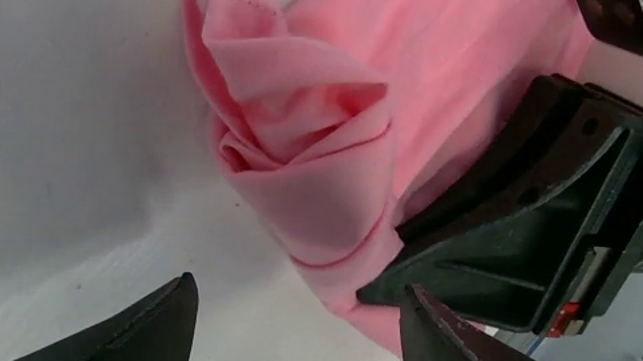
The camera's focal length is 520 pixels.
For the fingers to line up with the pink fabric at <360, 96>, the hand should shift 0.018 m to the right.
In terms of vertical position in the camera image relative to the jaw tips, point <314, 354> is further down.
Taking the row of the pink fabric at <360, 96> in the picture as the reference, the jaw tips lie below it.
